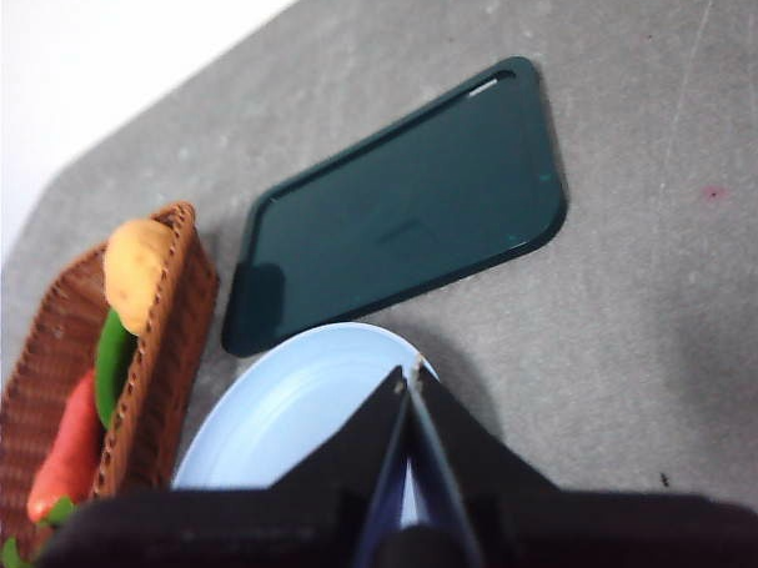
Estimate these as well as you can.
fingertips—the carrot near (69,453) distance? 14.8 in
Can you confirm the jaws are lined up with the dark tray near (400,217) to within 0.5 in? nope
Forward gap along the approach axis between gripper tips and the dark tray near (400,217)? 10.1 in
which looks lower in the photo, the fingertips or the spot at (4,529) the spot at (4,529)
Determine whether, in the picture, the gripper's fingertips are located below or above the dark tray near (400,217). below
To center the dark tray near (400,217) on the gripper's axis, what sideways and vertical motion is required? left by 0.3 in, down by 1.2 in
